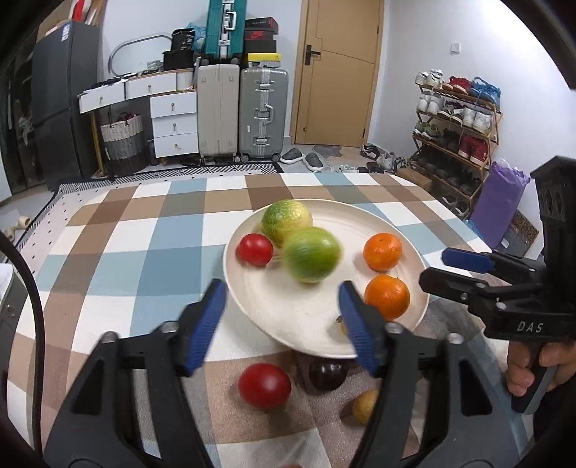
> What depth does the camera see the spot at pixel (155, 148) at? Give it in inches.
Depth: 54.3in.
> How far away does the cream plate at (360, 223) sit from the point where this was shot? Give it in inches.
It's 10.4in away.
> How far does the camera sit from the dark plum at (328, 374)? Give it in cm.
Close to 11.4cm.
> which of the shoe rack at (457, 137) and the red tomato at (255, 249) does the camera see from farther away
The shoe rack is further away.
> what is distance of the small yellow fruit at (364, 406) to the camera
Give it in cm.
The depth is 9.4cm.
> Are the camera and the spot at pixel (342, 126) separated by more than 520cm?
No
